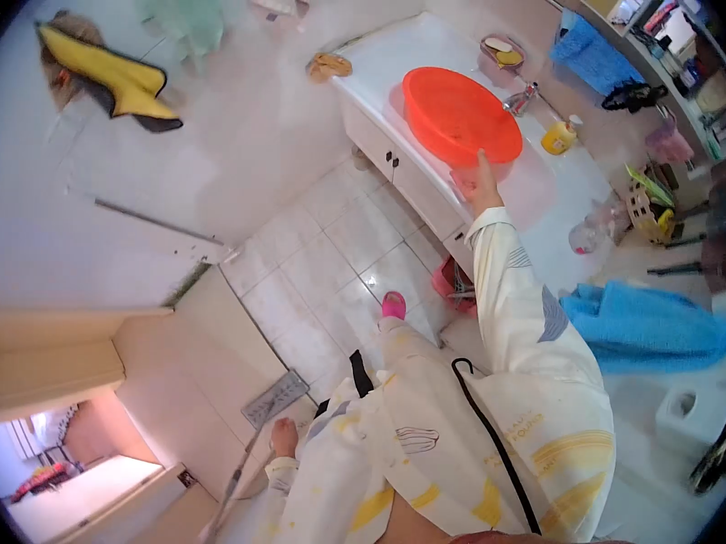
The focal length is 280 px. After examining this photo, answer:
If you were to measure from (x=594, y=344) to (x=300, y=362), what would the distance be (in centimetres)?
129.9

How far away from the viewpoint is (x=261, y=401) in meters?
1.278

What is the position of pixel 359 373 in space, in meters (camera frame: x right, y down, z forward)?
(-0.007, 0.206, 0.540)

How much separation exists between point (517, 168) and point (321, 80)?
0.664 meters

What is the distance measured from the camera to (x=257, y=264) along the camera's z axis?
1.425m

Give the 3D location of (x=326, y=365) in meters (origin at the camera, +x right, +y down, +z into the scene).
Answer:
(-0.182, 0.464, 1.326)

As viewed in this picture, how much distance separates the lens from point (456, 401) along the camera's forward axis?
0.870ft

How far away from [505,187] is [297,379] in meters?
1.244

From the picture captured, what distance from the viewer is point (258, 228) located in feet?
4.663

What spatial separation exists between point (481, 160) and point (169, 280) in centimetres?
154.6

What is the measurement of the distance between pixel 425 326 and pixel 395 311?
17.4 centimetres

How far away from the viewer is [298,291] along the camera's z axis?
4.617 ft

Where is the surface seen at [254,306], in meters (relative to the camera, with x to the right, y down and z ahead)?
(-0.589, 0.188, 1.429)

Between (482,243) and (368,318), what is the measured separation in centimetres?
100.0

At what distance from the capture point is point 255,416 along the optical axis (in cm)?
127.7

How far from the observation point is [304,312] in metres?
1.392

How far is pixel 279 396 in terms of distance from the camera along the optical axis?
1.275 metres

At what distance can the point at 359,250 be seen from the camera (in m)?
1.417
